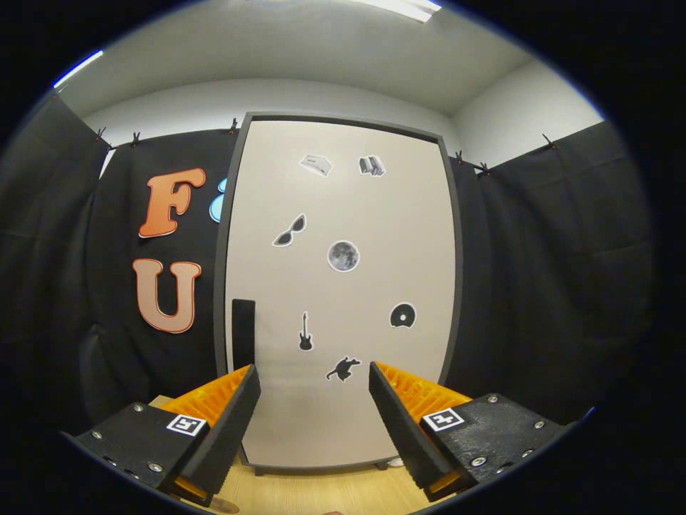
Can you tell me which is farther away, the point at column 499, row 300 or the point at column 441, row 317? The point at column 499, row 300
How far back from the lens is the tall cabinet at column 344, row 286? About 338mm
depth of the point at column 399, row 406 About 93mm
Judging from the image, how far is the point at column 499, row 300 from the tall cabinet at column 344, row 286? About 1040mm
How far from the camera would you say the point at column 131, row 151 is? About 632mm
Check which of the point at column 245, row 297 and the point at column 369, row 176 is farther from the camera. The point at column 369, row 176
Between the point at column 399, row 406 and the point at column 369, row 176, what's the distance? About 368mm
